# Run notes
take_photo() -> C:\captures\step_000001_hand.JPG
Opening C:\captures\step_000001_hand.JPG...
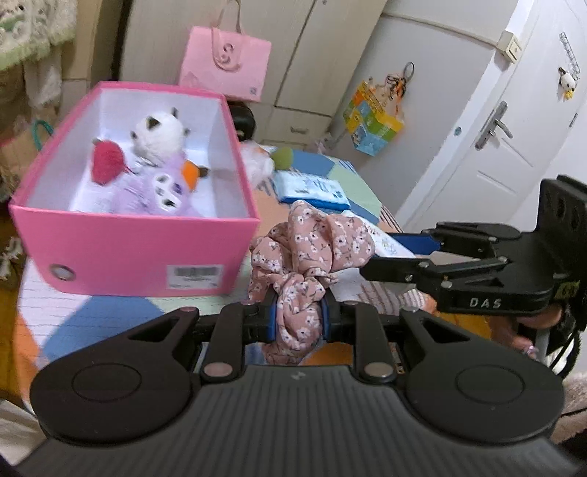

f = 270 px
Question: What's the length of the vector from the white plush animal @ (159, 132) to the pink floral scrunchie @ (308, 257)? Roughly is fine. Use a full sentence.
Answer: Measured in 3D, the distance from the white plush animal @ (159, 132) to the pink floral scrunchie @ (308, 257) is 31 centimeters.

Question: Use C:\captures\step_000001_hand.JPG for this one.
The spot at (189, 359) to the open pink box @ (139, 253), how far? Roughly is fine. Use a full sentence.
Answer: distance from the spot at (189, 359) to the open pink box @ (139, 253) is roughly 14 centimeters

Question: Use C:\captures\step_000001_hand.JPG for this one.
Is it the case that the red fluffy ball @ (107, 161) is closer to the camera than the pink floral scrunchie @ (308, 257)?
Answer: no

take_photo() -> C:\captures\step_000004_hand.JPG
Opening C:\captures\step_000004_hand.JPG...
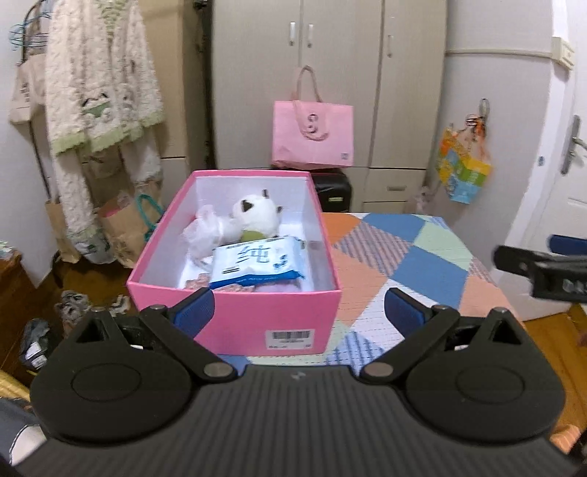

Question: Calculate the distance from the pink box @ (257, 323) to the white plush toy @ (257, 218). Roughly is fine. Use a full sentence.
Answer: The distance from the pink box @ (257, 323) to the white plush toy @ (257, 218) is 22 centimeters.

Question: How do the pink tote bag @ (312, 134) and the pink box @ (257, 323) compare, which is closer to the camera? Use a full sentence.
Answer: Of the pink tote bag @ (312, 134) and the pink box @ (257, 323), the lower depth value goes to the pink box.

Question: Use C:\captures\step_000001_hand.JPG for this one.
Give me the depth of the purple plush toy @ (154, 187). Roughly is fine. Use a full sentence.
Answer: The purple plush toy @ (154, 187) has a depth from the camera of 27 centimeters.

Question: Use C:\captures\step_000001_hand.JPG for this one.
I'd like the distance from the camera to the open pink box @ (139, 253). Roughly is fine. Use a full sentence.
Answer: In camera coordinates, the open pink box @ (139, 253) has a depth of 18 centimeters.

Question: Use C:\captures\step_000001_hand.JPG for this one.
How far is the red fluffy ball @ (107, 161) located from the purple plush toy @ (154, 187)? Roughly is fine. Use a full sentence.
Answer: In the real scene, the red fluffy ball @ (107, 161) and the purple plush toy @ (154, 187) are separated by 9 centimeters, point to point.

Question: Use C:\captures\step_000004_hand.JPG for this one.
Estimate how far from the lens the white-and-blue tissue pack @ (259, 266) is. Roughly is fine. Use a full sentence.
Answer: Relative to the camera, the white-and-blue tissue pack @ (259, 266) sits at a depth of 33 centimeters.

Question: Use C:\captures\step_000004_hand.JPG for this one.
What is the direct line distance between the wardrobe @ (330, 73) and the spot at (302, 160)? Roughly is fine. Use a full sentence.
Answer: The distance of the wardrobe @ (330, 73) from the spot at (302, 160) is about 39 centimeters.

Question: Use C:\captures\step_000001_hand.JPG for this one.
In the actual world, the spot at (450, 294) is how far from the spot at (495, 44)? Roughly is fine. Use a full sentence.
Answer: The distance separating the spot at (450, 294) and the spot at (495, 44) is roughly 92 centimeters.

